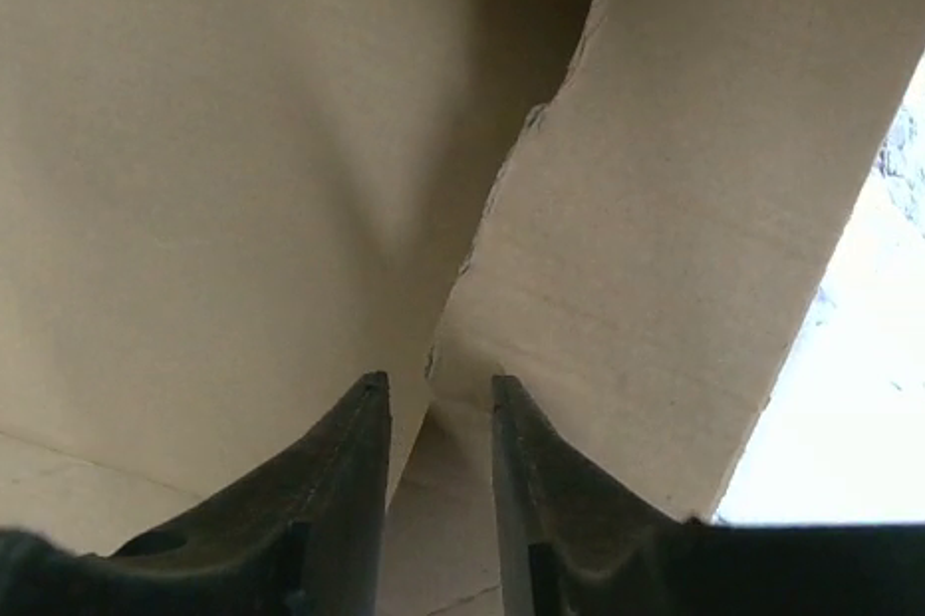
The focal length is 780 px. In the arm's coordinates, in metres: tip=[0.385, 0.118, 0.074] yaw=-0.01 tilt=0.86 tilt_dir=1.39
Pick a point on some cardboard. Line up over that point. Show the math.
Cardboard: at (665, 217)
Spot straight below the gripper: (440, 393)
Error right in the image ~ 0.041 m
Error up in the image ~ 0.032 m
Image right, in the arm's axes = (cos(yaw), sin(yaw)) = (cos(-0.01), sin(-0.01)) = (1.000, -0.010)
Image up, in the arm's axes = (-sin(yaw), cos(yaw)) = (0.010, 1.000)
Move = error right * image right + error up * image up = 0.041 * (1.000, -0.010) + 0.032 * (0.010, 1.000) = (0.041, 0.032) m
Goal = tip + move = (0.385, 0.118) + (0.041, 0.032) = (0.426, 0.150) m
Length of the move = sqrt(0.041**2 + 0.032**2) = 0.052 m
Lined up before moving (within 0.02 m)? 0.052 >= 0.02, so no
